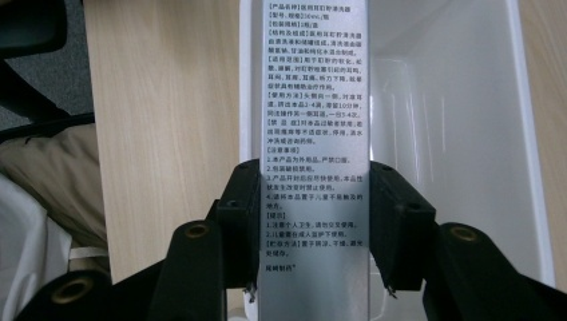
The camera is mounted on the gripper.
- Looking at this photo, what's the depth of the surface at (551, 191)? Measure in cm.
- It's 30.5 centimetres away.
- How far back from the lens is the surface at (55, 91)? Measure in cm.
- I'd estimate 100.0 centimetres.
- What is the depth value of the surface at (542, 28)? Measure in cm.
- The depth is 32.7 centimetres.
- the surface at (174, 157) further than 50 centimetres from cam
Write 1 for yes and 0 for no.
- 0
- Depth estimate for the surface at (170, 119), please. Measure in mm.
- Roughly 306 millimetres from the viewpoint.
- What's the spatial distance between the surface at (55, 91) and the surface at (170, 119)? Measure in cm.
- Somewhere around 98.5 centimetres.
